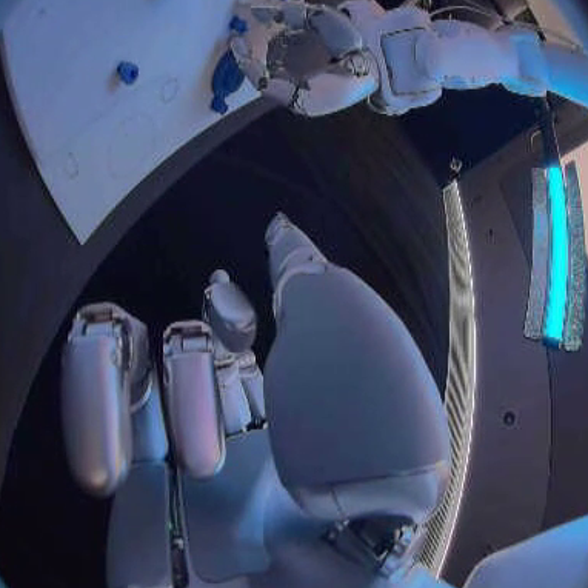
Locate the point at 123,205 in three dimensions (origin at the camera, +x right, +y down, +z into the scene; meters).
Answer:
(-0.223, -0.097, 0.208)

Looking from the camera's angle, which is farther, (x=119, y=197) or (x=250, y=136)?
(x=250, y=136)

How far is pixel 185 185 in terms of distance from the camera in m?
0.32

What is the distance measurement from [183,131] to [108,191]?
0.12m

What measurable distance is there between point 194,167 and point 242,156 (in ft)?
0.41

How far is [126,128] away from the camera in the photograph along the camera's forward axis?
13.5 cm

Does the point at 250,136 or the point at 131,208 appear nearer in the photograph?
the point at 131,208

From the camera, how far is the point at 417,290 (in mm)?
1356

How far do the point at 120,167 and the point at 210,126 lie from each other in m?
0.17

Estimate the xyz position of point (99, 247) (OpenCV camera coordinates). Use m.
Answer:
(-0.256, -0.053, 0.197)

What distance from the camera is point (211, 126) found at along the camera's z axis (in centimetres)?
28.8

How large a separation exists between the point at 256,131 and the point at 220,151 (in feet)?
0.42

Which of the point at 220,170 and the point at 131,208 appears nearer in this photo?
the point at 131,208

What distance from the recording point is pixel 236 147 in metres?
0.41

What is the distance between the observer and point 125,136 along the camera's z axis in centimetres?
13.9

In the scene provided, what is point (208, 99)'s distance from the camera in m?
0.22

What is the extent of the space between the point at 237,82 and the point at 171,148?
0.12m

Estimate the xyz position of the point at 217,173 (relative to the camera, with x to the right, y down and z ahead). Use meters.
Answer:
(-0.150, -0.196, 0.372)

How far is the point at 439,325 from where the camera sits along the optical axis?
1634 mm

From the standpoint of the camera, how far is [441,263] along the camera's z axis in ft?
6.22

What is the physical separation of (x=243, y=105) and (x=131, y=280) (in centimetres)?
32.7
